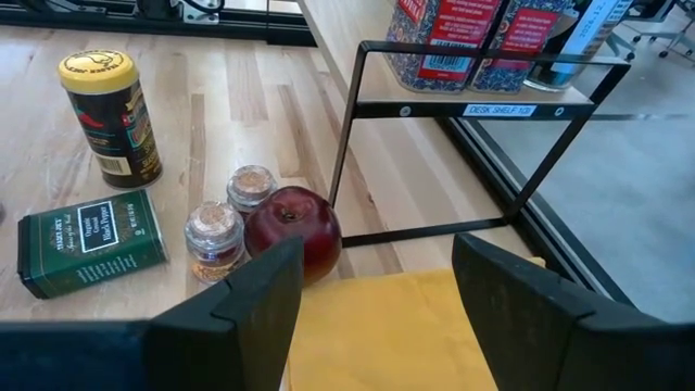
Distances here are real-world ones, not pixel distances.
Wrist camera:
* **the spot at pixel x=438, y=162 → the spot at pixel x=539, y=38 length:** 20.9 centimetres
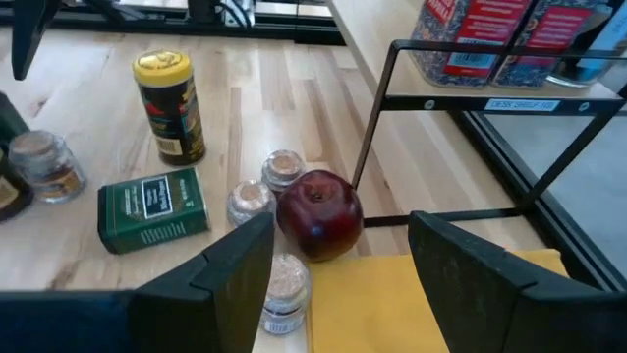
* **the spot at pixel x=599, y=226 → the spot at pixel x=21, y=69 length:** 195.1 centimetres
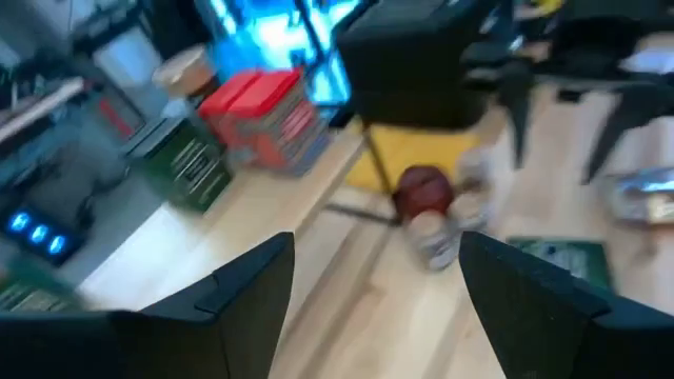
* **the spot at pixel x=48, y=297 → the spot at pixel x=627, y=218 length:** 52.5 centimetres
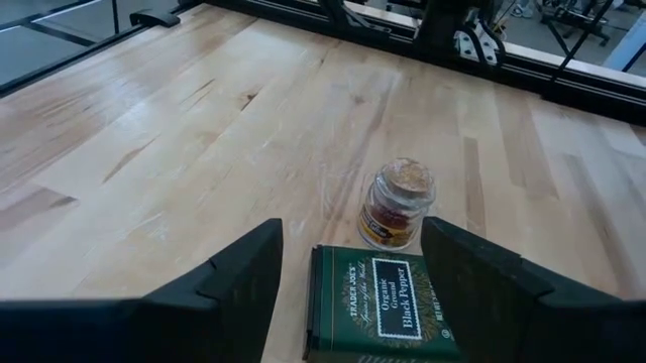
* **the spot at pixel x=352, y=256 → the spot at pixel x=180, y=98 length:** 24.1 centimetres
